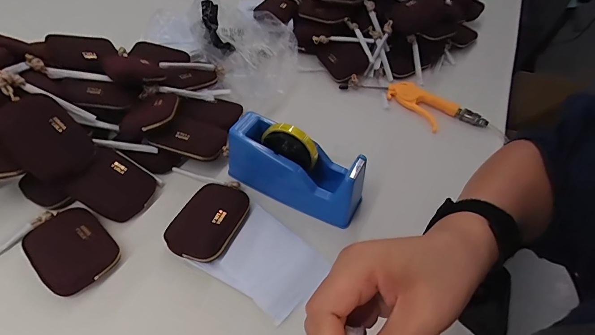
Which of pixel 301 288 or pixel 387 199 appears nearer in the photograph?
pixel 301 288

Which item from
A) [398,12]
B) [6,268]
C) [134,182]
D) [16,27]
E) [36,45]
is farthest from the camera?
[16,27]

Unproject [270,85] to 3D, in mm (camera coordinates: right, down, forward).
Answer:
(-51, -155, 662)

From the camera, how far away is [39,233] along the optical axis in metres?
0.453

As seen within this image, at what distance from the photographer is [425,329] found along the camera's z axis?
194mm

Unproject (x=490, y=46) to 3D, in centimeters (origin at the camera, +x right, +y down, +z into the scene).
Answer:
(55.6, -34.9, 100.8)

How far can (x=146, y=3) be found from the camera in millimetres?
1187

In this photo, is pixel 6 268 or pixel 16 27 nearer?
pixel 6 268

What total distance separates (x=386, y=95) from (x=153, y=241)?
510 millimetres

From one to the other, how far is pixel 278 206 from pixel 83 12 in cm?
110.3

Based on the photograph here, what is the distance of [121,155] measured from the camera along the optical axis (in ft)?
1.749

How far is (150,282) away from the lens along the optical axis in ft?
1.460

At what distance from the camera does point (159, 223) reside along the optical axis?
0.493 meters

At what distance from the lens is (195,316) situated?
43.5 cm

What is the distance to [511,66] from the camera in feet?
3.813

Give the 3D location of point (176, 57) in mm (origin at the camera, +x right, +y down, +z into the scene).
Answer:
(-251, -229, 726)

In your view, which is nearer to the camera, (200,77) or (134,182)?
(134,182)

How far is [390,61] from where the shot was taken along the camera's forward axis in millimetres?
777

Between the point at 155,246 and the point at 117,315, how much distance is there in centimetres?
9.0

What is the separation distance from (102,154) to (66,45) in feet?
0.951

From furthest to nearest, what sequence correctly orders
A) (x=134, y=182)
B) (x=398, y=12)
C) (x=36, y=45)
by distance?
(x=398, y=12) > (x=36, y=45) > (x=134, y=182)

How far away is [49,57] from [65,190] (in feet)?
0.993

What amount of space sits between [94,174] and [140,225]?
9.8 centimetres
